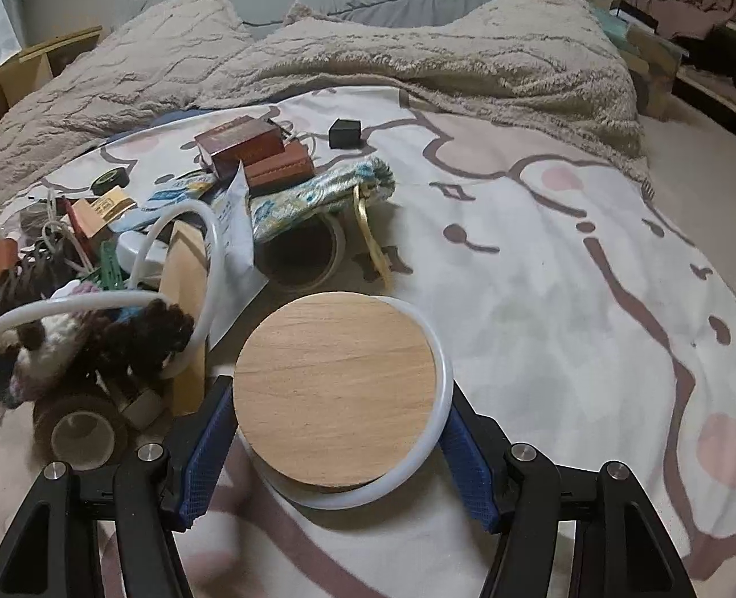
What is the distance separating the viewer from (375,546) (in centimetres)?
9.5

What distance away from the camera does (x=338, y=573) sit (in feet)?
0.290

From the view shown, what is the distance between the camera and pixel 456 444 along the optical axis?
9.4cm

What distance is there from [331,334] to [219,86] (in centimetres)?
51.7

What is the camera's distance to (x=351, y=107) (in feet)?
1.149

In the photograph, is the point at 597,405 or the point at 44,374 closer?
the point at 44,374

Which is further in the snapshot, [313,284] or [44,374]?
[313,284]

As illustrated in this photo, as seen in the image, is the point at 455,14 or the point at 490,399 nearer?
the point at 490,399

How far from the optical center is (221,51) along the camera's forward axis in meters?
0.531

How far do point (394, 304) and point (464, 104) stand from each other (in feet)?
1.077

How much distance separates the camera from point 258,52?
44.7cm

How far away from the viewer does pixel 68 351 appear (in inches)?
3.53

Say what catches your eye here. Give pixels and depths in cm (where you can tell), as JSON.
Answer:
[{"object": "beige blanket", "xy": [391, 55], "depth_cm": 34.9}, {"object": "white ring", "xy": [445, 380]}]

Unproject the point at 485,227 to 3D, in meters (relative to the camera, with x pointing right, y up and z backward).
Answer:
(0.073, 0.044, -0.207)

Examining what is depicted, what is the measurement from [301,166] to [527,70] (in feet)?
1.007

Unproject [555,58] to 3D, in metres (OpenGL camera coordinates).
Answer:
(0.224, 0.271, -0.292)

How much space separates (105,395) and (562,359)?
7.64 inches

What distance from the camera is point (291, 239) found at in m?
0.155
